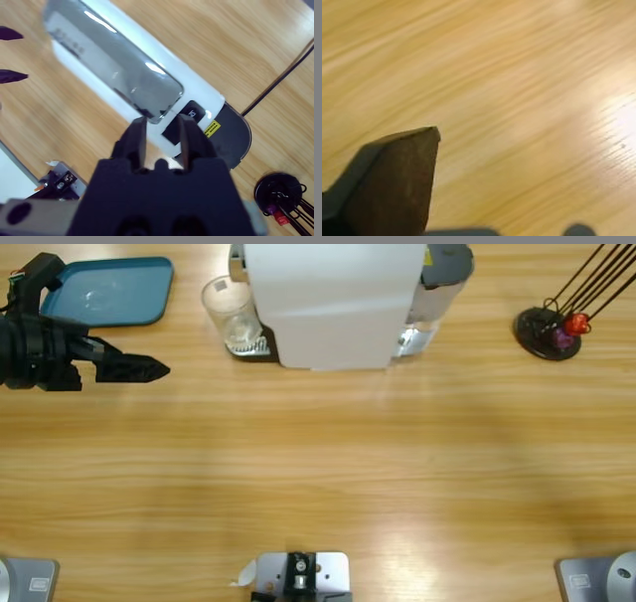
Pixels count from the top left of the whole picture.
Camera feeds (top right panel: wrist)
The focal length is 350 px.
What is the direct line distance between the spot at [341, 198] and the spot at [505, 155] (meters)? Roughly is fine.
0.15 m

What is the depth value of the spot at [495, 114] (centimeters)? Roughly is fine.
23 cm

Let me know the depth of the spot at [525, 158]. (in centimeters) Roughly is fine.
22 cm

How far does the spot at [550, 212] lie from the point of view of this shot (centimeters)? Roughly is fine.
22 cm

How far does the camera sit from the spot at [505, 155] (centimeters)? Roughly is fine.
22 cm

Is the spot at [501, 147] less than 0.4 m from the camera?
Yep

